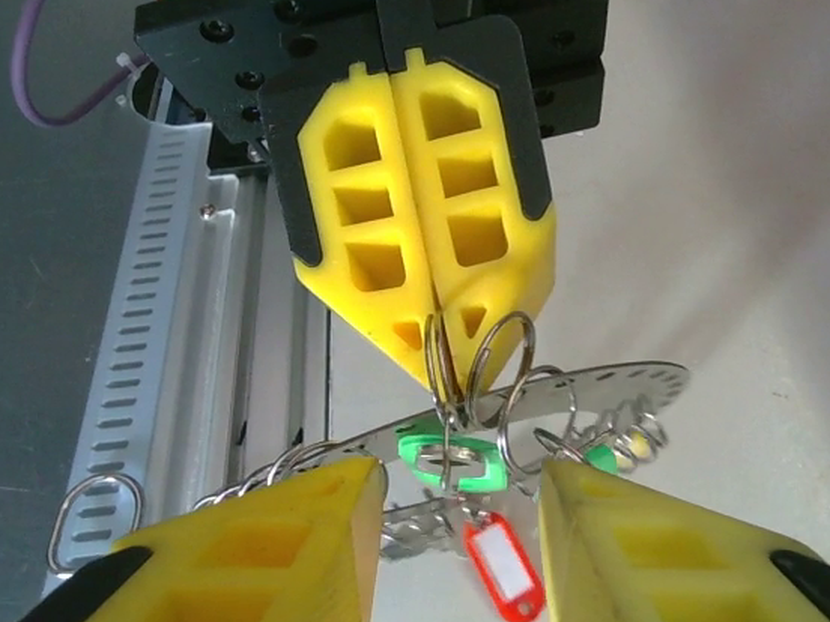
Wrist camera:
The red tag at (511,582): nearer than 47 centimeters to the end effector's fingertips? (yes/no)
yes
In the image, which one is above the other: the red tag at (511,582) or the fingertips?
the fingertips
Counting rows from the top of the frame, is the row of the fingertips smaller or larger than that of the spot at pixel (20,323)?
larger
